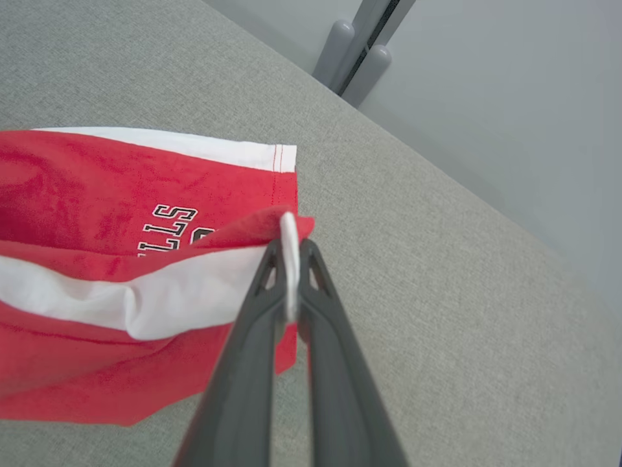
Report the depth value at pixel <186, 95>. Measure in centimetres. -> 24.2 centimetres
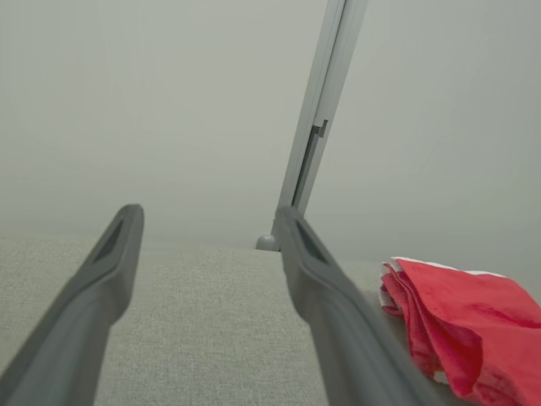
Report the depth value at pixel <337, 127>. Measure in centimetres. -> 70.0 centimetres
